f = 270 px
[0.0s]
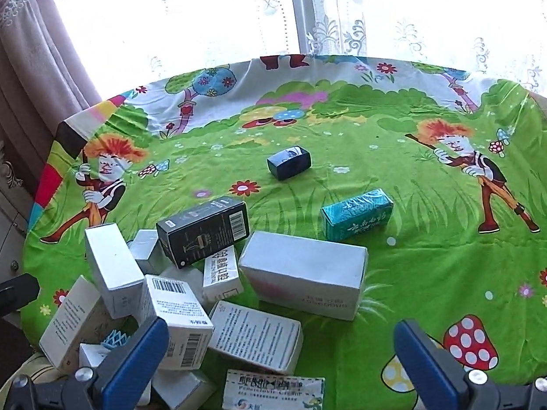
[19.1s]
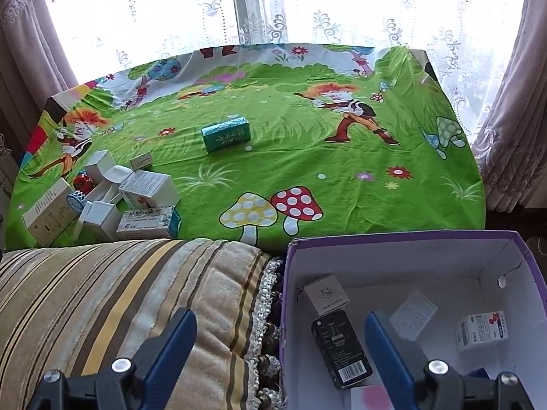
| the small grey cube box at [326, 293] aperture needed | 0.04 meters |
